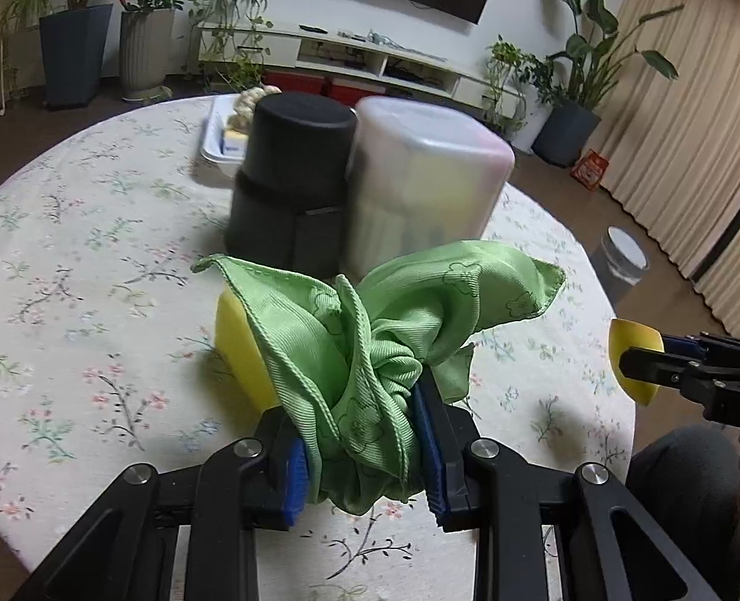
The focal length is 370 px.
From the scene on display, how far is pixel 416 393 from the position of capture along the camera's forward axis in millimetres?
103

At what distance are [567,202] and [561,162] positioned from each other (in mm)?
727

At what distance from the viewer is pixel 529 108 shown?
218.0 cm

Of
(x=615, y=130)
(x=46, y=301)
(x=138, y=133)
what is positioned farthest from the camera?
(x=615, y=130)

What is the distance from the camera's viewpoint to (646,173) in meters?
2.176

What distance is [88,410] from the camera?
149mm

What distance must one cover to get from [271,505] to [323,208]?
193 mm

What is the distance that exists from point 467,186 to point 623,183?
306.8 centimetres

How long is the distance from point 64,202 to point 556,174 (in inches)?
110.58

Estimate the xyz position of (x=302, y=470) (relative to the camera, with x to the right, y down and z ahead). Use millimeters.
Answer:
(-16, 42, 83)

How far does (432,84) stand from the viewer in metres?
2.014

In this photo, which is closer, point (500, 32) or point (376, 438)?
point (376, 438)

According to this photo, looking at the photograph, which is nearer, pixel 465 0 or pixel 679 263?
pixel 465 0

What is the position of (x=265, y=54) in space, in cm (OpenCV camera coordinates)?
(-51.0, -120.1, 147.6)

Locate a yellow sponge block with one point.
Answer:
(241, 350)

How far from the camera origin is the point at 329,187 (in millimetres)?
226

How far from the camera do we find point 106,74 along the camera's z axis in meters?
1.418

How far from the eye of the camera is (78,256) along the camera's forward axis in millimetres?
209
